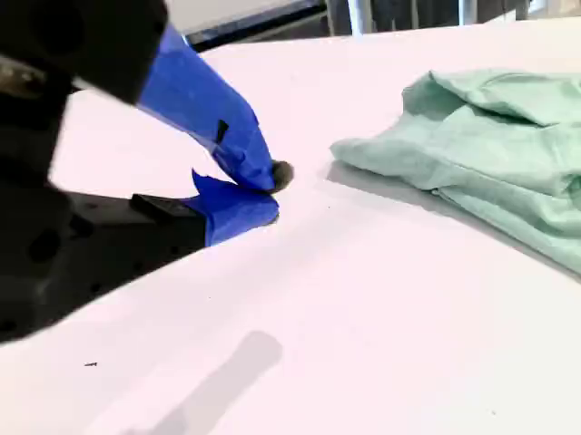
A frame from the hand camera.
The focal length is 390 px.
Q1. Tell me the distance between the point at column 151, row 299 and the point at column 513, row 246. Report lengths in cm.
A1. Looks like 16.1 centimetres.

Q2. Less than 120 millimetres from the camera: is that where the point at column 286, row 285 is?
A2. Nope.

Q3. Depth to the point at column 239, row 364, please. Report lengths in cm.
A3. The depth is 13.8 centimetres.

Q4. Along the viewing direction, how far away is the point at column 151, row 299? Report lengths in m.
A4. 0.185 metres, roughly.

